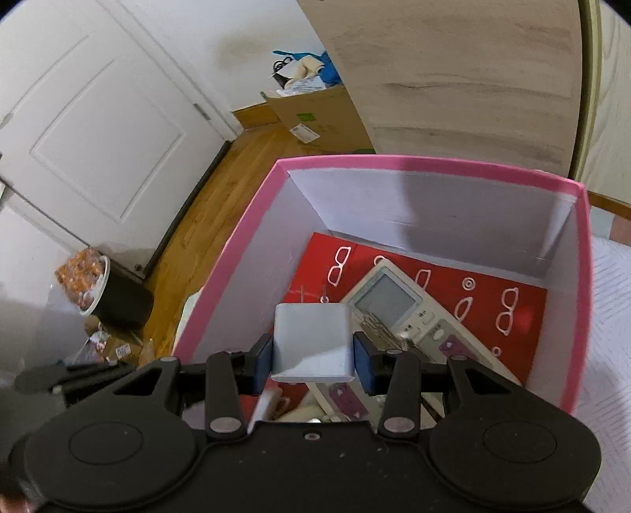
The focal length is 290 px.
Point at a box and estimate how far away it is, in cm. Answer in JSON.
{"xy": [323, 118], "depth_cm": 74.4}
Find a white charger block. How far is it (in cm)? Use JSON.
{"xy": [312, 334], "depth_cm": 13.8}
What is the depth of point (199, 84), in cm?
108.8
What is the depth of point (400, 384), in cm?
7.5
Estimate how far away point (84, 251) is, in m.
0.855
